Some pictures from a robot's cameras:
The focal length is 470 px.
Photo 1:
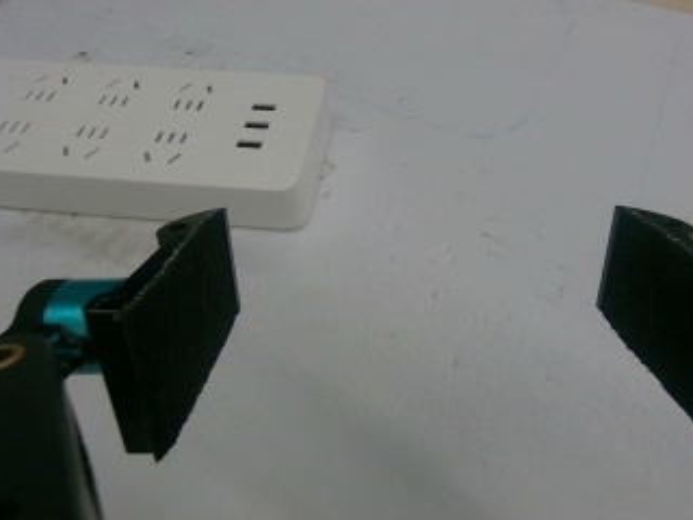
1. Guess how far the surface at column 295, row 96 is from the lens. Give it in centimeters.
25.1 centimetres.
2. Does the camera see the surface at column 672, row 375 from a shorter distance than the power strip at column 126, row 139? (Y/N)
Y.
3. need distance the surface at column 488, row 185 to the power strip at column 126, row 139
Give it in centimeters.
About 18.5 centimetres apart.
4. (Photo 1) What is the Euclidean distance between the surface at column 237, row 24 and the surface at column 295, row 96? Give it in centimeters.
Roughly 14.4 centimetres in a straight line.
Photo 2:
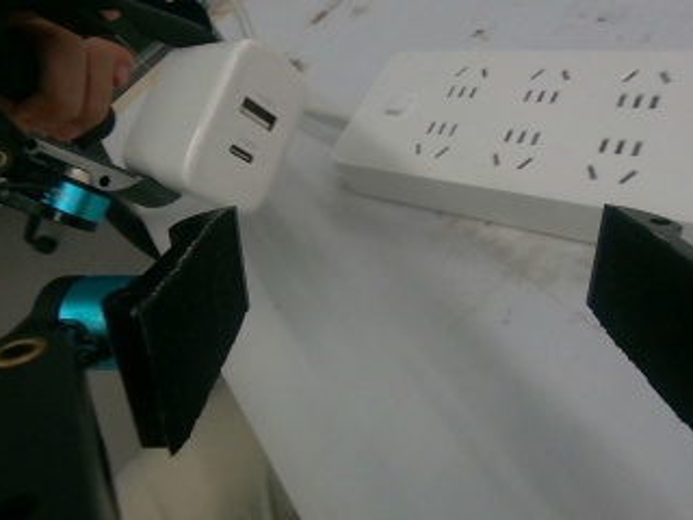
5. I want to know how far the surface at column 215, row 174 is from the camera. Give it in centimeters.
13.6 centimetres.
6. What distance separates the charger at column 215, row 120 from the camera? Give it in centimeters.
That's 13.2 centimetres.
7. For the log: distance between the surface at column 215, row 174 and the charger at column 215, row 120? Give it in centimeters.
Just about 1.5 centimetres.
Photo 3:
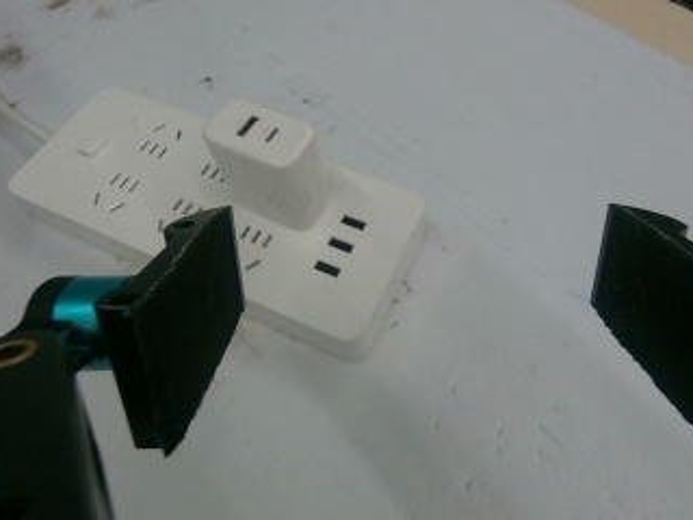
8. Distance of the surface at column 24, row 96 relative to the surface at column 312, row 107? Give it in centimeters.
My estimate is 20.5 centimetres.
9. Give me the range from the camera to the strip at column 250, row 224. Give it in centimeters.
Depth: 24.0 centimetres.
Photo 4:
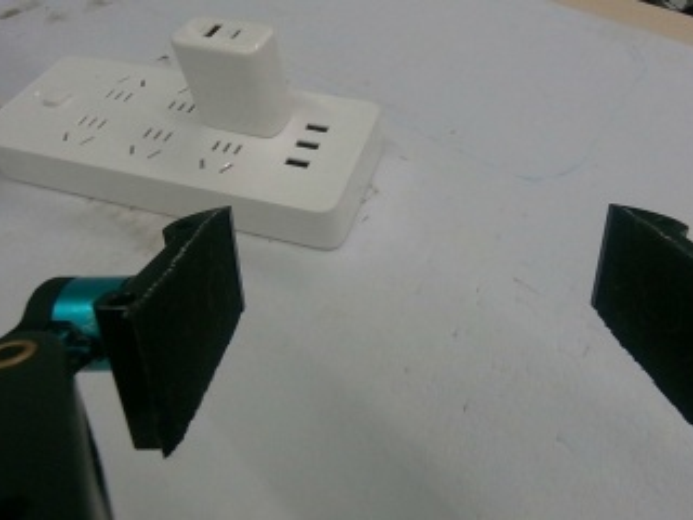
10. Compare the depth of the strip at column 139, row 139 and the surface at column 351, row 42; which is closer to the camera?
The strip at column 139, row 139 is closer.
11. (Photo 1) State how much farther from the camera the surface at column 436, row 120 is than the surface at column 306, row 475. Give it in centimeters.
My estimate is 10.5 centimetres.
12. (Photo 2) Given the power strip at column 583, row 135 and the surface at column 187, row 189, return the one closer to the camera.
The surface at column 187, row 189 is in front.
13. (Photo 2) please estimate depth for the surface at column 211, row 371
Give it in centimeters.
The depth is 9.5 centimetres.
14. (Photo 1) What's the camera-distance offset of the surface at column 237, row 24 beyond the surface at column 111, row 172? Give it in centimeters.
Around 12.4 centimetres deeper.
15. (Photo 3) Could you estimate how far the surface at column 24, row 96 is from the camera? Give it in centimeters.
Looks like 34.5 centimetres.
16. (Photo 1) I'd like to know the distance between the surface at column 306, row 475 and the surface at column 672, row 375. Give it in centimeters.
Looks like 13.1 centimetres.
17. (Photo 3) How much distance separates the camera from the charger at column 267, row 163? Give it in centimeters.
Looks like 19.7 centimetres.
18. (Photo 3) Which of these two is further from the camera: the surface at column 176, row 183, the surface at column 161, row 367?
The surface at column 176, row 183, by depth.
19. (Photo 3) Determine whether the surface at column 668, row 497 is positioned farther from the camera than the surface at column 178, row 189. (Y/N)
N.
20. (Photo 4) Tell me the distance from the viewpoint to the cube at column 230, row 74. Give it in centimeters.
22.7 centimetres, roughly.
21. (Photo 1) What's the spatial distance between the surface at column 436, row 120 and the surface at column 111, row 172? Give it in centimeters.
roughly 17.6 centimetres
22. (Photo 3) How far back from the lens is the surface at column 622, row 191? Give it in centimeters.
Its depth is about 26.4 centimetres.
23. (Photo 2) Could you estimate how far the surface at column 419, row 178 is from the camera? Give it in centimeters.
Depth: 22.8 centimetres.
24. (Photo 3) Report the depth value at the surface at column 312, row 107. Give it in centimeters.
The depth is 31.7 centimetres.
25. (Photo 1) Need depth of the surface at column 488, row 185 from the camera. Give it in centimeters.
Close to 24.6 centimetres.
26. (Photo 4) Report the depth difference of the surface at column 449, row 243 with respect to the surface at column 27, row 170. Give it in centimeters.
Approximately -3.6 centimetres.
